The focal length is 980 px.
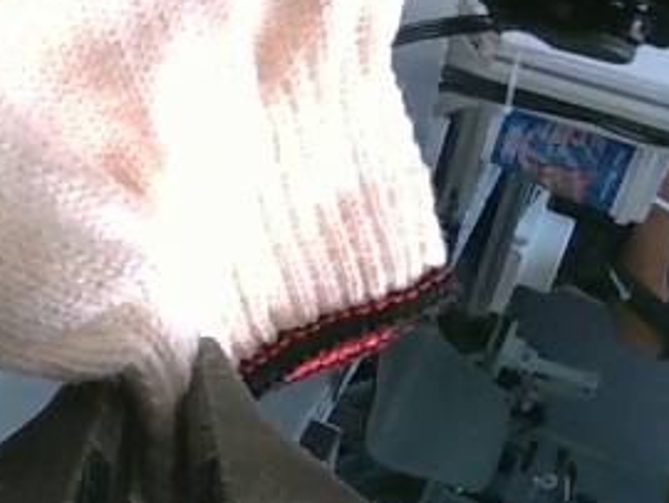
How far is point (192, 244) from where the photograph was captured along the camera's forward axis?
5.30 inches

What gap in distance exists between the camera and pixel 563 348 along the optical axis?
3.46 metres

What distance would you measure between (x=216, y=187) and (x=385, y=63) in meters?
0.04

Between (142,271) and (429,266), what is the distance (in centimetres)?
6.7

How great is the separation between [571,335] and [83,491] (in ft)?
11.33

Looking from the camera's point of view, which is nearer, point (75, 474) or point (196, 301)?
point (75, 474)

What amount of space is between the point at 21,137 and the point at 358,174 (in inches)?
2.62

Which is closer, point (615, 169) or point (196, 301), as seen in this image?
point (196, 301)

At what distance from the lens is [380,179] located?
6.43 inches

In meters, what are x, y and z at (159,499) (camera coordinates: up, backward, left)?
(-0.031, -0.121, 0.022)

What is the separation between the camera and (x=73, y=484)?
0.08 m

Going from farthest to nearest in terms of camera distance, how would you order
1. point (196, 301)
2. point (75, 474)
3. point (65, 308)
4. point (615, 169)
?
point (615, 169)
point (196, 301)
point (65, 308)
point (75, 474)

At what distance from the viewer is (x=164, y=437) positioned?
11.9 centimetres

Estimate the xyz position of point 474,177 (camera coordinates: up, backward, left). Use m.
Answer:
(0.069, -0.937, -0.126)

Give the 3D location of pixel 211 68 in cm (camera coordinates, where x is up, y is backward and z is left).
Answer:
(2.4, -12.9, 1.6)

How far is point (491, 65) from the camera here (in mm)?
749

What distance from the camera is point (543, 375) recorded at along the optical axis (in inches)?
138.74

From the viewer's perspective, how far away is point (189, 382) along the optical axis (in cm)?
12.0

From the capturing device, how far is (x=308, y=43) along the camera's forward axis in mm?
149

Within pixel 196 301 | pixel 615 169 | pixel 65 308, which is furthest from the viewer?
pixel 615 169

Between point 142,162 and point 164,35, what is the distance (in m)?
0.02
